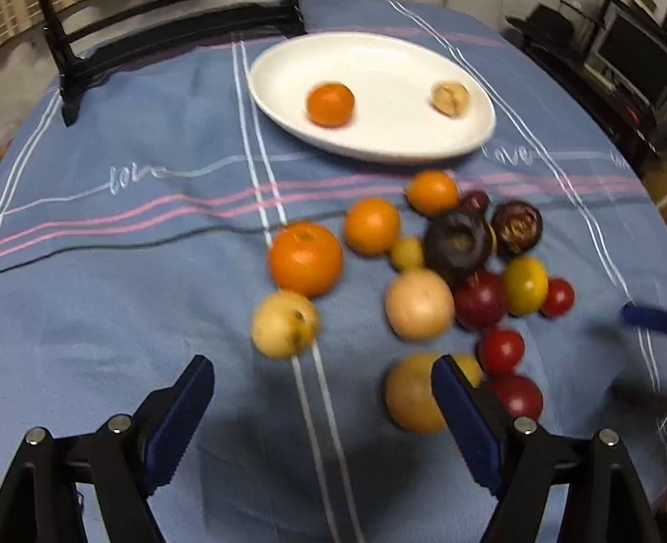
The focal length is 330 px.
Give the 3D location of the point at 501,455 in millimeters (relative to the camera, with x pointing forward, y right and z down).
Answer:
(64, 43, 46)

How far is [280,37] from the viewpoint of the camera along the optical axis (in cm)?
39.8

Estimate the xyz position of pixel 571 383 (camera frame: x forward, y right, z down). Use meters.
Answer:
(0.186, 0.181, 0.084)

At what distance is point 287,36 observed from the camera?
394 millimetres

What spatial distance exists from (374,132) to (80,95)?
1.392 feet

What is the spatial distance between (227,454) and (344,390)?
3.11 inches

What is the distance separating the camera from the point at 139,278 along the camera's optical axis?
0.201 m

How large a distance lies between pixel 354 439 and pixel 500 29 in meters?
1.565

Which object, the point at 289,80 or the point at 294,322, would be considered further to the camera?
the point at 289,80

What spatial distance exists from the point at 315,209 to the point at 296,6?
344 millimetres

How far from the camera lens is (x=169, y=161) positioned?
0.255 meters

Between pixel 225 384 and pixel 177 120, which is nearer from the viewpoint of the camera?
pixel 225 384

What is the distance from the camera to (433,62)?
0.334 m

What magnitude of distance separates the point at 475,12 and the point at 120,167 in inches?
54.61

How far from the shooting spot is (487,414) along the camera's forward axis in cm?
7.8

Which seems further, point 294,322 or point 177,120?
point 177,120

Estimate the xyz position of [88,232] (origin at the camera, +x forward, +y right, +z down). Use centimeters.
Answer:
(21.3, -20.4, -3.2)

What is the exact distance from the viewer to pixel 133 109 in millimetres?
291

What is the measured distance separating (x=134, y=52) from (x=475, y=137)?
462 millimetres

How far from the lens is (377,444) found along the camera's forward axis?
0.550 ft

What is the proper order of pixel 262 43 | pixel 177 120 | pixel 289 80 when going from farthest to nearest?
pixel 262 43, pixel 289 80, pixel 177 120

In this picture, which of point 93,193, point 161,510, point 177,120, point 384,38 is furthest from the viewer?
point 384,38

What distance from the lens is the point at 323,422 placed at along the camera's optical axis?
0.564ft
